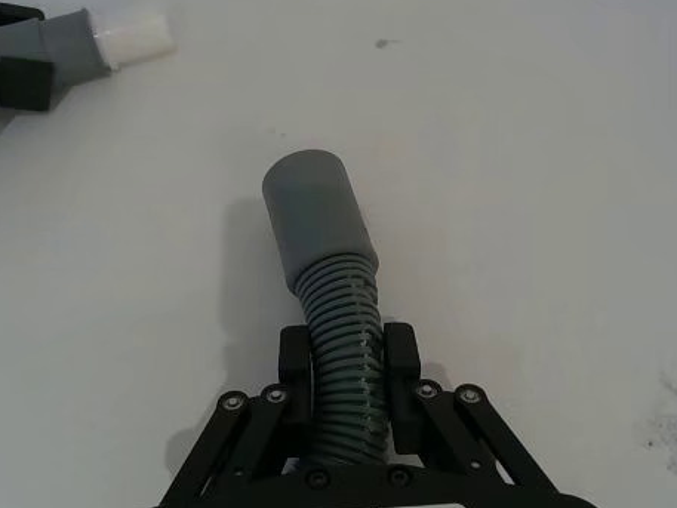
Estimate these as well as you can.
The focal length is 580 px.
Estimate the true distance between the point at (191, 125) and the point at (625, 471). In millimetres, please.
Roughly 185 mm.
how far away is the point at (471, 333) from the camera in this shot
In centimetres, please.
Roughly 18.1 cm.
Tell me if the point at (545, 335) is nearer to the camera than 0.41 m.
Yes.
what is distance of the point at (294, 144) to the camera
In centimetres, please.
Roughly 21.6 cm.
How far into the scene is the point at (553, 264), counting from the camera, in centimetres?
Roughly 19.1 cm.
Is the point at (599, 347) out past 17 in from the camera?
No.
